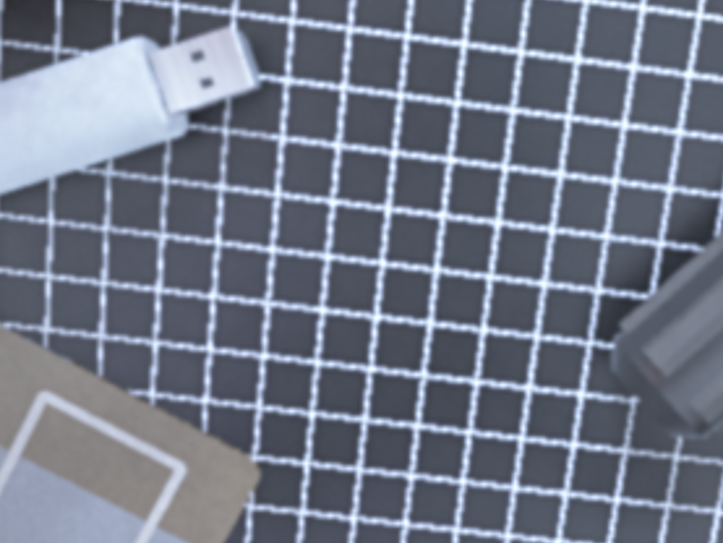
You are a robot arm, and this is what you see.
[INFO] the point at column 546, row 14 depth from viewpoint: 13.8 cm.
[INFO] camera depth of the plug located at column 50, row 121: 13.3 cm.
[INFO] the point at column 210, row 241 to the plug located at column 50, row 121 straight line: 2.7 cm.
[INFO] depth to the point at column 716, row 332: 12.3 cm.
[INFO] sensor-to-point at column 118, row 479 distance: 15.3 cm.
